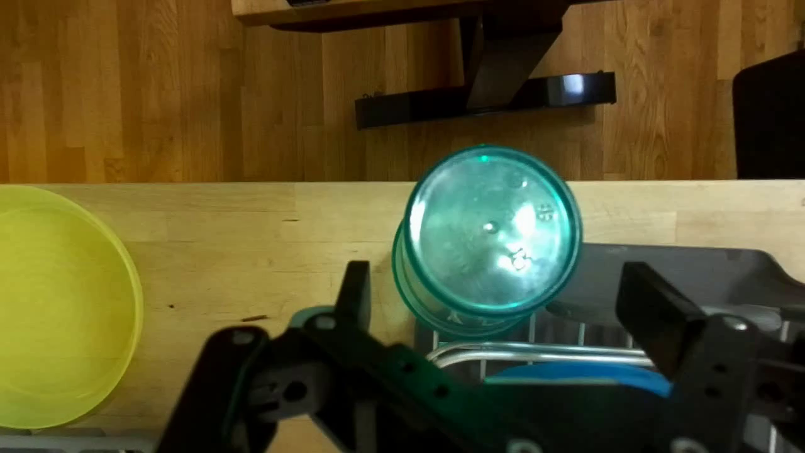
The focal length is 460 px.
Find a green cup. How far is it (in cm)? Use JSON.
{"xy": [487, 241], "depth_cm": 16.3}
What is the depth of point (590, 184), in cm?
33.6
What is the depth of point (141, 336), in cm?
36.4
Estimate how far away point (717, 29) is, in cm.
115.4
